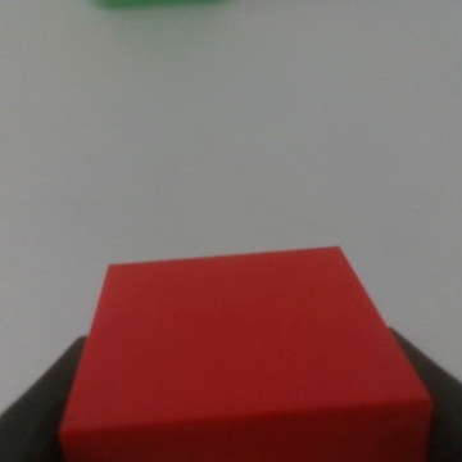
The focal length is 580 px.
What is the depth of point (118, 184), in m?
0.239
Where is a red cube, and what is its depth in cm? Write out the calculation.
Pixel: (244, 347)
Opposite edges: (82, 354), (404, 354)
Size in pixels = 404 − 82 = 322 px
Actual size ≈ 5.7 cm
Distance = focal length × actual size ÷ size in pixels = 580 × 5.7 ÷ 322 = 10.3 cm
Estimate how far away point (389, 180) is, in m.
0.247
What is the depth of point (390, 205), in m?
0.248
